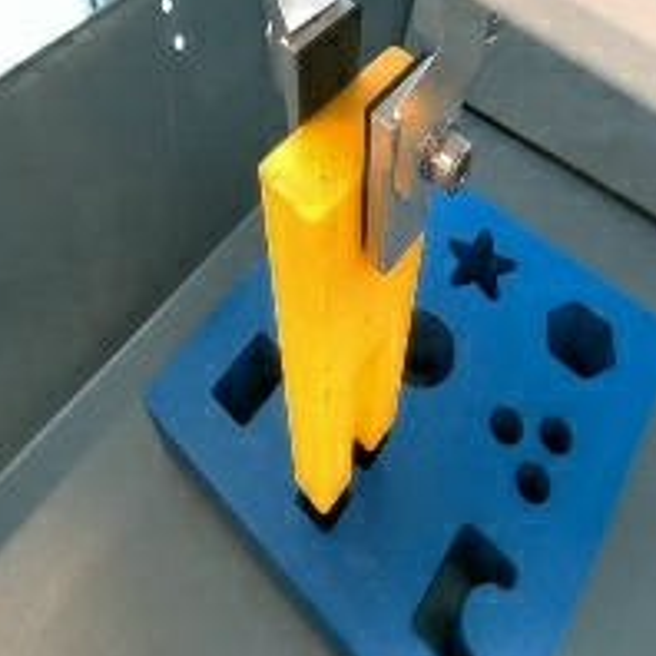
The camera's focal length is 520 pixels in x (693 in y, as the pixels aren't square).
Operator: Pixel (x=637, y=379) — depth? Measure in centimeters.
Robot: 29 cm.
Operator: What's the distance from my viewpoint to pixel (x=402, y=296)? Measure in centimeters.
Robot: 19 cm.
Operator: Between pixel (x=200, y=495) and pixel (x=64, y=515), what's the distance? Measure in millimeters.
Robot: 83 mm.
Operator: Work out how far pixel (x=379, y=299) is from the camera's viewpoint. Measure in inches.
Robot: 7 in.
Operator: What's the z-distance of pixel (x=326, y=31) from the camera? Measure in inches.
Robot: 5 in.
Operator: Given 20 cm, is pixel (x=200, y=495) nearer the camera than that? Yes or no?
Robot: No.
